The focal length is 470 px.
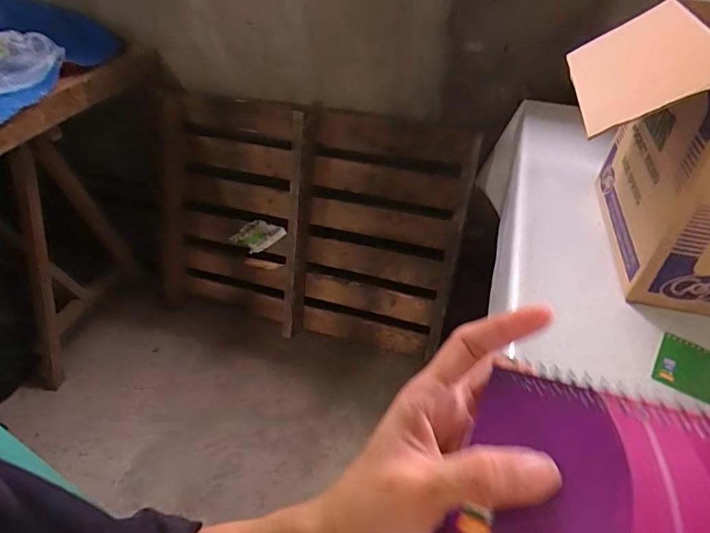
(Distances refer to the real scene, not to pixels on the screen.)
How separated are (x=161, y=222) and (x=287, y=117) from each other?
1.976 ft

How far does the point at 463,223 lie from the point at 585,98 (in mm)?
594

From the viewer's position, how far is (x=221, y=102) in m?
1.359

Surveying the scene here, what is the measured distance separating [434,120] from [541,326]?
1.064 meters

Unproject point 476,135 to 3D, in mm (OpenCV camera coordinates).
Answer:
(304, -326, 1179)

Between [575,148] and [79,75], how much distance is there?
3.847ft

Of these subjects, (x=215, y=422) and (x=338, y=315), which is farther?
(x=338, y=315)

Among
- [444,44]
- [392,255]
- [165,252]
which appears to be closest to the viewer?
[444,44]

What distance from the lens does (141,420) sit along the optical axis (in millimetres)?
1324

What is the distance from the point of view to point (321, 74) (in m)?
1.398

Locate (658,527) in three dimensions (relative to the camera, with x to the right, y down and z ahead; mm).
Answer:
(100, 86, 155)

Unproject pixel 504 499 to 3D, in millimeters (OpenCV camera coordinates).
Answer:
(57, 89, 181)

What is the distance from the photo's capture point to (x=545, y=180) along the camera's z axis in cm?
82.6

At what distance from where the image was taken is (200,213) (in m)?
1.539

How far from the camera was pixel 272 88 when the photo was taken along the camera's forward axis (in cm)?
153.2

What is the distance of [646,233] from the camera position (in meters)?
0.577

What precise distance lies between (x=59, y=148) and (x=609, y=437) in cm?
139.3

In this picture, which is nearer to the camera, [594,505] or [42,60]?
[594,505]

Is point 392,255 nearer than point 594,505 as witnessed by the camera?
No

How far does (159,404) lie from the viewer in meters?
1.379

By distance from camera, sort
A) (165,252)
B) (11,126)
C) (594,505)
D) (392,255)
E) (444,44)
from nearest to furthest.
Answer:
(594,505)
(11,126)
(444,44)
(392,255)
(165,252)

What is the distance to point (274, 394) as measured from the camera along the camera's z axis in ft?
4.627

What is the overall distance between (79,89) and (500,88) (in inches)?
40.20
